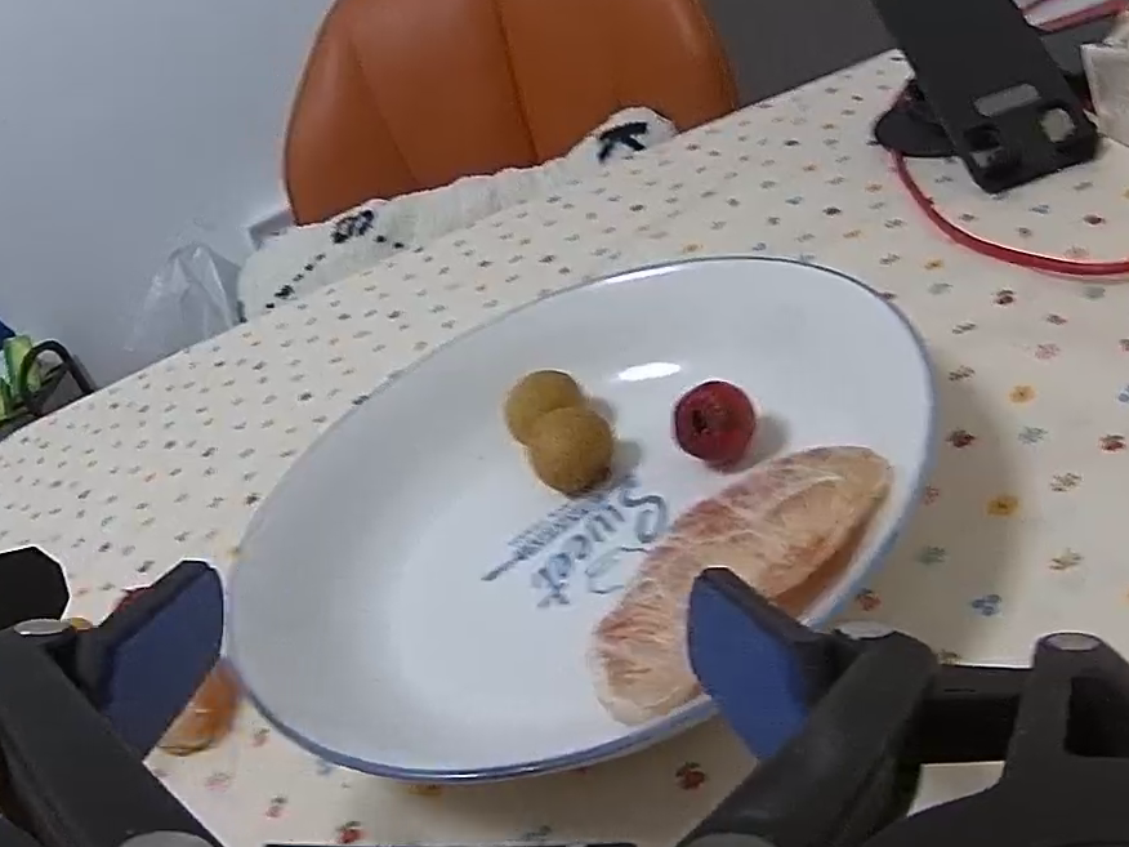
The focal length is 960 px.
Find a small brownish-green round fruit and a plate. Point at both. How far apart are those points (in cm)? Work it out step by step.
Small brownish-green round fruit: pixel (540, 391), depth: about 31.8 cm
Plate: pixel (419, 594), depth: about 29.1 cm
Difference in the image plane: about 7.4 cm
Depth difference = 31.8 - 29.1 = 2.7 cm
Straight-line distance = sqrt(difference in the image plane^2 + depth difference^2) = sqrt(7.4^2 + 2.7^2) = 7.9 cm
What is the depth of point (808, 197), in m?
0.417
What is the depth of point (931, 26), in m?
0.376
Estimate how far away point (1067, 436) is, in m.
0.223
